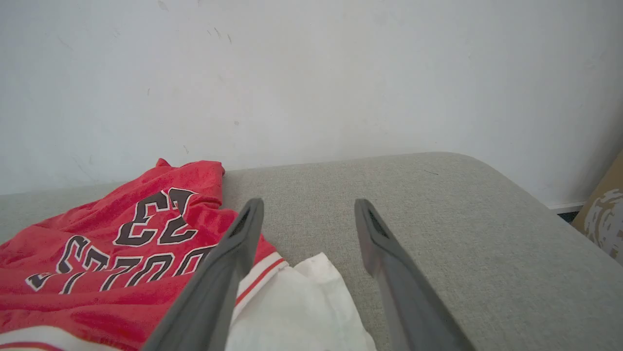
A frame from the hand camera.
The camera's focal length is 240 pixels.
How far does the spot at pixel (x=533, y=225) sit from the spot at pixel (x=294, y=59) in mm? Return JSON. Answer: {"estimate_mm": 427}
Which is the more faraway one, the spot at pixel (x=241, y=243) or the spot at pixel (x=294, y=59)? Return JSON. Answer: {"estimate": "spot at pixel (x=294, y=59)"}
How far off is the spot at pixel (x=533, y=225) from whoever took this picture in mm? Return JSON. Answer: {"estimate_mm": 260}
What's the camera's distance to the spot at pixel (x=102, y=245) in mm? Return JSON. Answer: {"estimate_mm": 242}
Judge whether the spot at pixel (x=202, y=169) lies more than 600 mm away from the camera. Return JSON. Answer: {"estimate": false}
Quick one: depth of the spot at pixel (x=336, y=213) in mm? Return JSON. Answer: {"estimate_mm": 281}
